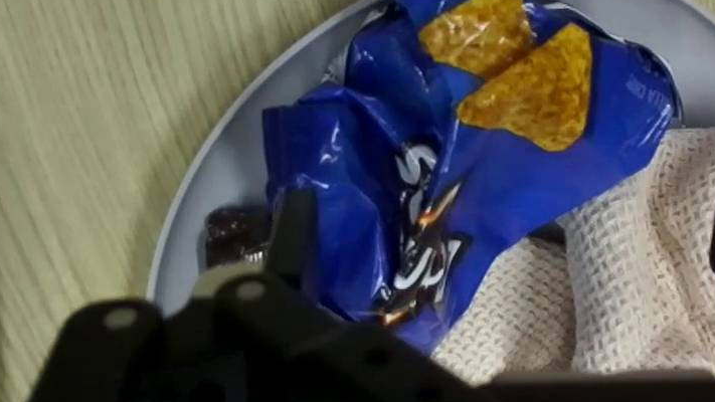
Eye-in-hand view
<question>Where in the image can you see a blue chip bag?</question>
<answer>(483, 169)</answer>
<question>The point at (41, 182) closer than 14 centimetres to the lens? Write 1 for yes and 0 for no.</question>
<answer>0</answer>
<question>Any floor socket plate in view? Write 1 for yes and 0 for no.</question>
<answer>0</answer>
